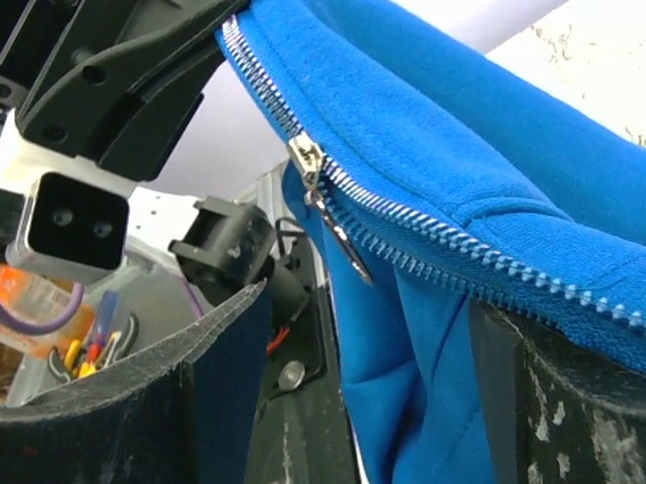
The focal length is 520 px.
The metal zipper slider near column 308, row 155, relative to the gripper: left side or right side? left
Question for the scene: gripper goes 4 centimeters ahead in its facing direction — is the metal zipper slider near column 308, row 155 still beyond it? no
